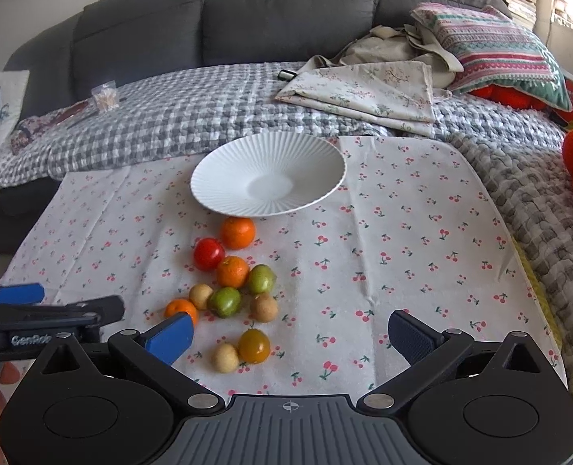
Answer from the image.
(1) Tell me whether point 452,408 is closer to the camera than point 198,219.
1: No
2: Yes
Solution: 2
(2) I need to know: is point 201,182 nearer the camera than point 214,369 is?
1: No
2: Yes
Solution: 1
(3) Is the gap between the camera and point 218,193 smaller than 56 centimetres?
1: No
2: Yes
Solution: 2
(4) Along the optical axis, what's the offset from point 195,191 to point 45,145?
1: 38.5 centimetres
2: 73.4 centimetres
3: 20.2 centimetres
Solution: 3
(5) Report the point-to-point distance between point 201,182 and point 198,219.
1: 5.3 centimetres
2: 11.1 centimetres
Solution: 1
